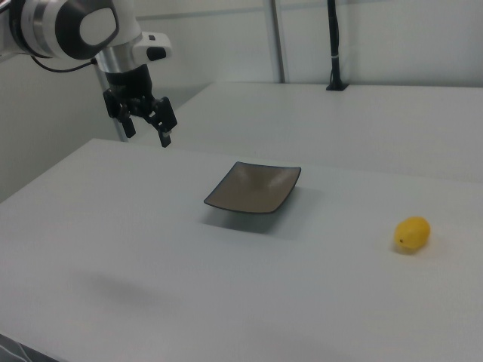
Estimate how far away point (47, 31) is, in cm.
65.0
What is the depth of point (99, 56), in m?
0.769
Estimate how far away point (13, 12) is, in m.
0.676
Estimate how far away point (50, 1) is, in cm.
65.1
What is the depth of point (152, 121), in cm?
85.3
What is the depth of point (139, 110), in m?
0.845
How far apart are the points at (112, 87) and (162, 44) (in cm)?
11.9
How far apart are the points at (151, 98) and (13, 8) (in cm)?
26.1
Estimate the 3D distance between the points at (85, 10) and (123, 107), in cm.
23.4
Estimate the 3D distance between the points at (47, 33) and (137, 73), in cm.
17.6
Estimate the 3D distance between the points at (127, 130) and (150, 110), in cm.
9.2
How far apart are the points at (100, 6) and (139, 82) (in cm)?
16.1
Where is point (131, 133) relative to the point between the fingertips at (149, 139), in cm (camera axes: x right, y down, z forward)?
-3.9, -1.5, 1.5
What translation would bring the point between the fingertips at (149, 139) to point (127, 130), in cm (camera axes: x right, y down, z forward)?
-4.5, -2.0, 0.2
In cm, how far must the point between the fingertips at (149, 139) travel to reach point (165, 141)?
5.4
